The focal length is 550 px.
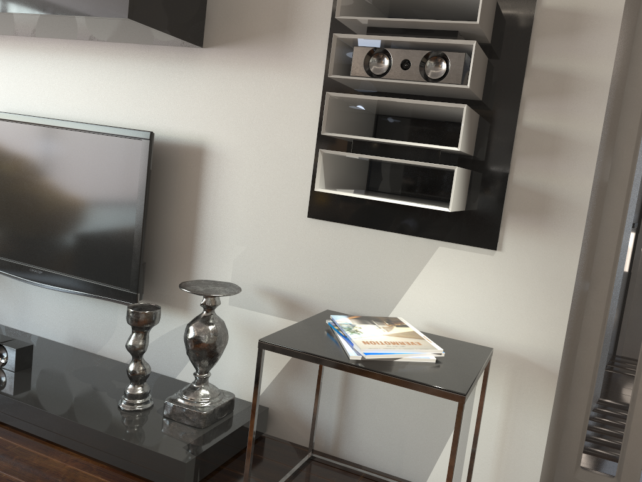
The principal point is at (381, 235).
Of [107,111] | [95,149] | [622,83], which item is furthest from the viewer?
[107,111]

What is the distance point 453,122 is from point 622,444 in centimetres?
133

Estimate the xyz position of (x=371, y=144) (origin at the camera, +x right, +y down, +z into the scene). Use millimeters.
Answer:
(-33, -295, 1791)

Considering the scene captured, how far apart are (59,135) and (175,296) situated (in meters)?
0.81

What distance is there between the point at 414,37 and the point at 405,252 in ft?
2.32

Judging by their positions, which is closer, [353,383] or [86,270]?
[353,383]

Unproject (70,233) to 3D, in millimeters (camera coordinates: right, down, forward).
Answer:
(-1282, -10, 2272)

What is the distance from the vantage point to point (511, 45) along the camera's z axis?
1.75 meters

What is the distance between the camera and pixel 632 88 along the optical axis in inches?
75.1

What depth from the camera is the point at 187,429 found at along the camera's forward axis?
1904 millimetres

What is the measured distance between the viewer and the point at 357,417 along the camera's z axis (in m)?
2.03

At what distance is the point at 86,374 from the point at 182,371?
1.22 ft

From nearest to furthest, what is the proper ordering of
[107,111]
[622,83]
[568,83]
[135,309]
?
1. [568,83]
2. [622,83]
3. [135,309]
4. [107,111]

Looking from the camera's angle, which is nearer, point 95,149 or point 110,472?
point 110,472

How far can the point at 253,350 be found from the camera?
2167 millimetres

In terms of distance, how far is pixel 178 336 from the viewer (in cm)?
229

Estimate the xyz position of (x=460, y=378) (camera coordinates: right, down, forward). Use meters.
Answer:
(0.21, 0.38, 1.47)

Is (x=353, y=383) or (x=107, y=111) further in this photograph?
(x=107, y=111)

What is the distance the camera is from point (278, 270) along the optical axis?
2104mm

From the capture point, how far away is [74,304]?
97.4 inches

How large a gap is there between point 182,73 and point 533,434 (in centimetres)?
188

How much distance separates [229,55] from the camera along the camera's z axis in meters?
2.12

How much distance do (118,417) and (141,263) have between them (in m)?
0.57
